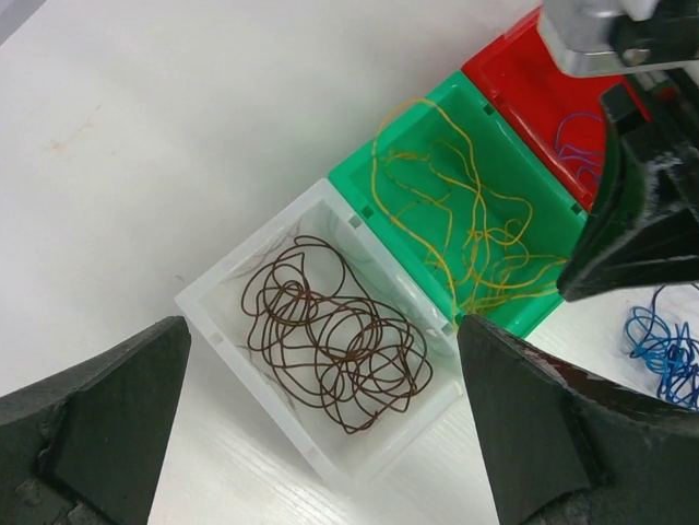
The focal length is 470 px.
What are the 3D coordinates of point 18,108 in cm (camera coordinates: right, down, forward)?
(-25.7, -11.9, 35.1)

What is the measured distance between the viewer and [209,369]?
0.35 m

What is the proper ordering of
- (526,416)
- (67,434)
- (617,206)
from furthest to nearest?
1. (617,206)
2. (526,416)
3. (67,434)

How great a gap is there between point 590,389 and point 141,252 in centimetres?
33.4

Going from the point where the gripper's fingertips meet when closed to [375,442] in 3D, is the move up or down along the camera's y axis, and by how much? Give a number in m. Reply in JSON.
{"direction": "down", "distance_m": 0.109}

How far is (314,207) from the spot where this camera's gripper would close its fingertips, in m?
0.16

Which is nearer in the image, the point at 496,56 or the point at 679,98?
the point at 679,98

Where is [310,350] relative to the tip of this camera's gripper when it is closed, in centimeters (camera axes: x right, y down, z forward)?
(-2.1, 4.7, 20.7)

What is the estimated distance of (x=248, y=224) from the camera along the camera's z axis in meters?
0.37

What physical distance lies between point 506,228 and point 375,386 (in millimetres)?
164

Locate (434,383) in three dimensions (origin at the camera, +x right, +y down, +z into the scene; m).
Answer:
(0.062, 0.089, 0.350)

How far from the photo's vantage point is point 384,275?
0.30 m

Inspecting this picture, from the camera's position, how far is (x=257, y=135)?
0.38 meters

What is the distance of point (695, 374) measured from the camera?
39.8cm

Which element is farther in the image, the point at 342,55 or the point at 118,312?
the point at 342,55

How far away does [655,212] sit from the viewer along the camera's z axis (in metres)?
0.20

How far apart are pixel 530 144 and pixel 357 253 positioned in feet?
0.45

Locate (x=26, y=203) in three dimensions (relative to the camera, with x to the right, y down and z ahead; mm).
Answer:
(-244, -44, 343)

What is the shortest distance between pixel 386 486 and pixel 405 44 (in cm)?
35.9

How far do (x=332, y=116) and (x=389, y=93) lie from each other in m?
0.05

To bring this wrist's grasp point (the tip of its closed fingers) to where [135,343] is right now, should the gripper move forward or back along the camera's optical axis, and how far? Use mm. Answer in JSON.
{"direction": "back", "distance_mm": 38}

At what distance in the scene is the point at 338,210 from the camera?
11.75 inches

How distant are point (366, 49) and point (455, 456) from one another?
338mm

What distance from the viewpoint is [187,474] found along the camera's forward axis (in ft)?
1.10

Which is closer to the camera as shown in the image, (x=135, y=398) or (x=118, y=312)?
(x=135, y=398)

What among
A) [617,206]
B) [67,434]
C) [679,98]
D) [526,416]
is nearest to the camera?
[67,434]

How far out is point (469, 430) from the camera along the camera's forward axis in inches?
14.61
